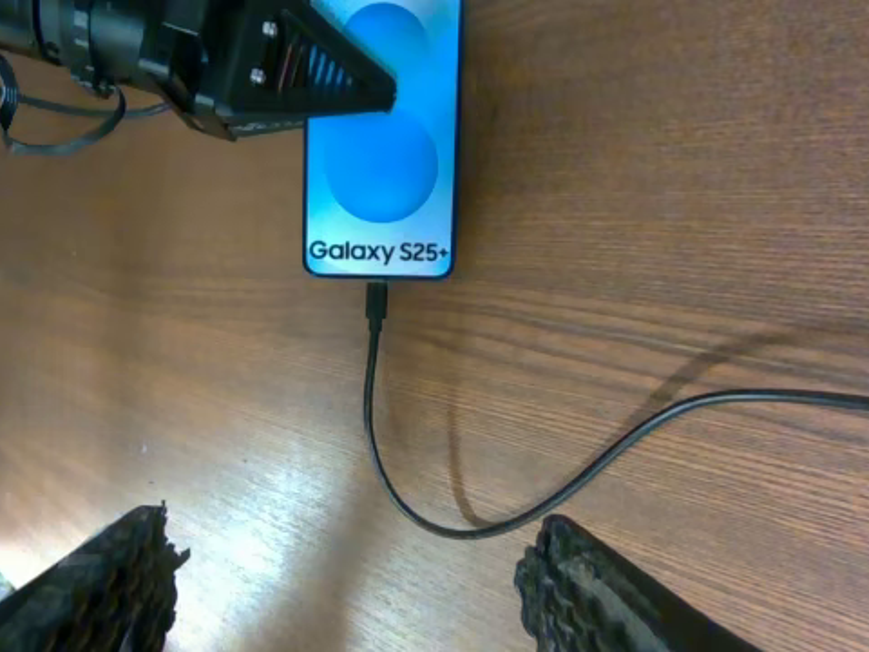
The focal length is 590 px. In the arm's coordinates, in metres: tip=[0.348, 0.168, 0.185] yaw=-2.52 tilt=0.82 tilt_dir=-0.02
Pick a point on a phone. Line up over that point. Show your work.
Phone: pixel (379, 154)
Going straight down, the gripper lands at: (664, 419)
Error right in the image ≈ -0.115 m
Error up in the image ≈ 0.122 m
Image right, in the arm's axes = (cos(yaw), sin(yaw)) = (cos(-2.52), sin(-2.52)) = (-0.813, -0.582)
Image up, in the arm's axes = (-sin(yaw), cos(yaw)) = (0.582, -0.813)
Move = error right × image right + error up × image up = -0.115 × (-0.813, -0.582) + 0.122 × (0.582, -0.813) = (0.164, -0.032) m
Target = tip + move = (0.348, 0.168) + (0.164, -0.032) = (0.512, 0.136) m
Length of the move = √(0.164² + (-0.032)²) = 0.167 m
Lined up to begin with (within 0.02 m)? 0.167 ≥ 0.02, so no
